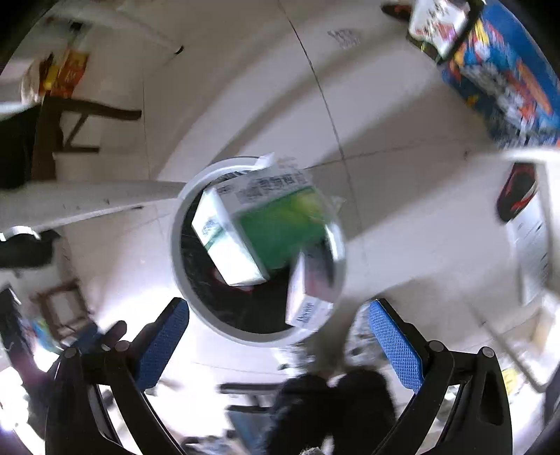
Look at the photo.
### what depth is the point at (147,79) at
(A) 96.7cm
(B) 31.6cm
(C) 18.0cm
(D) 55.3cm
D

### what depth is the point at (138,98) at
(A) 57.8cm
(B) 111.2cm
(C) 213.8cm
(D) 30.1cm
A

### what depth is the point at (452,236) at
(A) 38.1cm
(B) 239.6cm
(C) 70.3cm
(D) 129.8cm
A

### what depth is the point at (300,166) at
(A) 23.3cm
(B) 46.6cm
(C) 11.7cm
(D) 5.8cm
B

